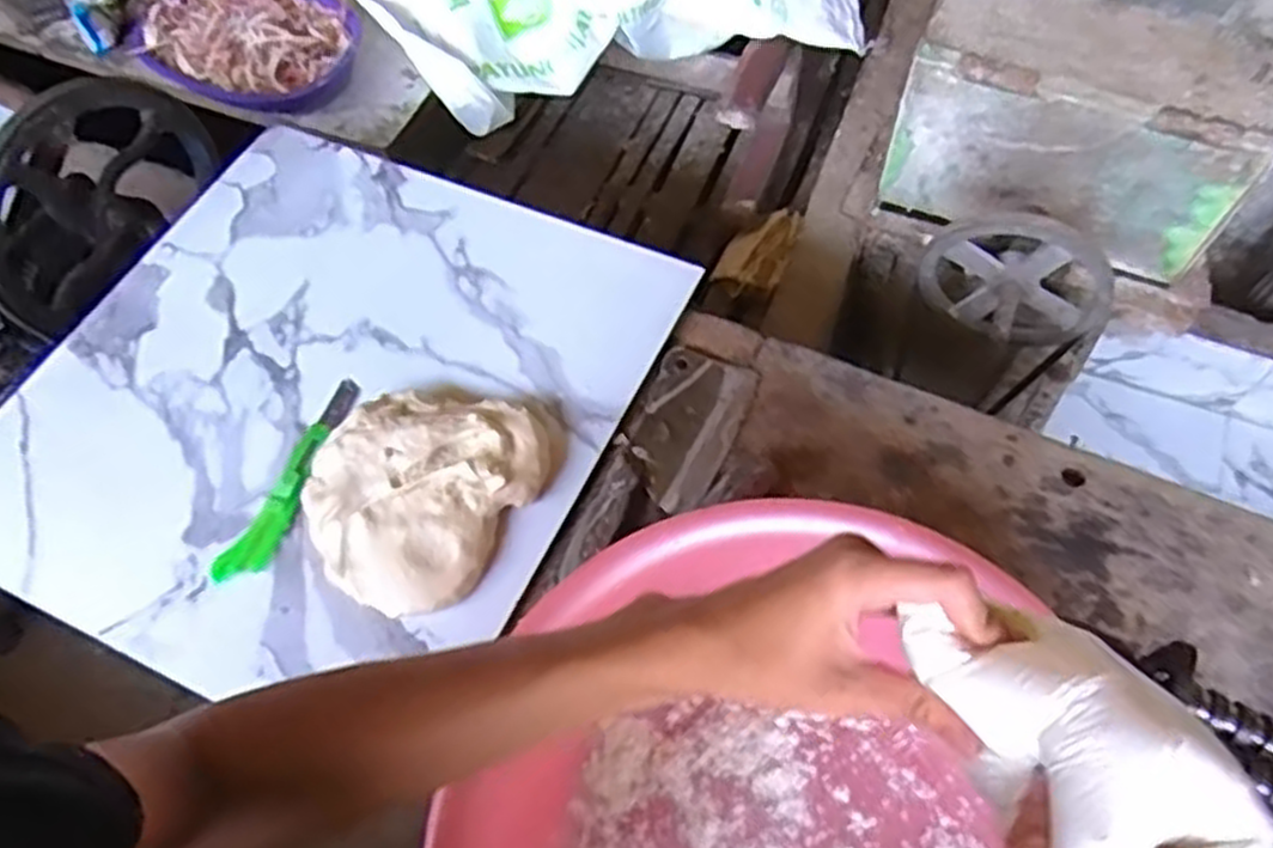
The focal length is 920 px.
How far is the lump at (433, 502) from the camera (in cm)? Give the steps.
Opposite edges: (311, 463), (562, 463)
True size parallel to the image plane ≈ 18.9 cm
Apparent size = 562 − 311 = 251 px
Distance from the camera = focal length × true size ÷ apparent size = 920 × 18.9 ÷ 251 = 69.3 cm
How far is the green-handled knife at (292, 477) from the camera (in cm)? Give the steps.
Opposite edges: (359, 386), (223, 582)
True size parallel to the image plane ≈ 18.6 cm
Apparent size = √((359 − 223)² + (582 − 386)²) = 239 px
Distance from the camera = focal length × true size ÷ apparent size = 920 × 18.6 ÷ 239 = 71.6 cm
